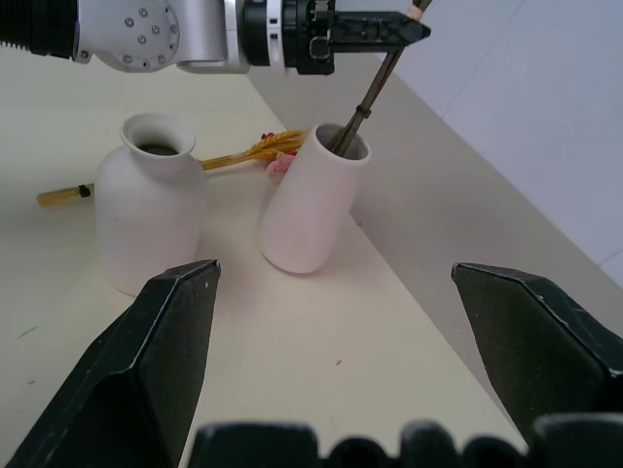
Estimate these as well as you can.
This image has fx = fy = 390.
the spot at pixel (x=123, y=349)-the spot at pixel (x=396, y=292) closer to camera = The spot at pixel (x=123, y=349).
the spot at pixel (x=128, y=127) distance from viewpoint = 24.6 cm.
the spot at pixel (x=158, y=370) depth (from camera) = 6.4 cm.
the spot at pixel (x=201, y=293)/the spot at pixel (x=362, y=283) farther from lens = The spot at pixel (x=362, y=283).
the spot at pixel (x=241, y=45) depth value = 25.2 cm.
